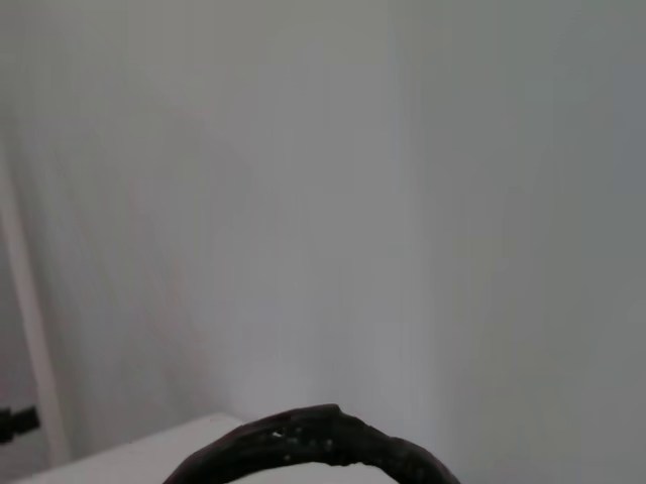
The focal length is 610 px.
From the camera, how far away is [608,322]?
0.401 m

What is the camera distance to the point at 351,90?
20.57 inches

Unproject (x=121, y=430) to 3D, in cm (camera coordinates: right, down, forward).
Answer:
(-38.7, 34.8, 114.8)

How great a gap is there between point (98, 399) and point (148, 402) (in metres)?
0.252

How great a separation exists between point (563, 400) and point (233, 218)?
1.330 feet

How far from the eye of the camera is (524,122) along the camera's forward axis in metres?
0.414

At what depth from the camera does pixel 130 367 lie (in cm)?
104.3

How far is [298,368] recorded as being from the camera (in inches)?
26.16

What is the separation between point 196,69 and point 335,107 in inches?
8.96

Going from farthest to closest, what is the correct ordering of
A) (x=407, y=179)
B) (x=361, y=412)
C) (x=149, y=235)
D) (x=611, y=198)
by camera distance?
(x=149, y=235) > (x=361, y=412) > (x=407, y=179) > (x=611, y=198)

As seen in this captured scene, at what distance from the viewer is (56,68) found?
3.299 ft

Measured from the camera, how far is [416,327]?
1.720 ft

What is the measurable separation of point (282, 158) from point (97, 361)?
0.752 meters

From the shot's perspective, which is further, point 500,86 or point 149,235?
point 149,235

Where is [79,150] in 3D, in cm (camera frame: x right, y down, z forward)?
(-41.2, -15.3, 101.4)

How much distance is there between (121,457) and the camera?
2.338ft

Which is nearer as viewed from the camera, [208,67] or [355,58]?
[355,58]
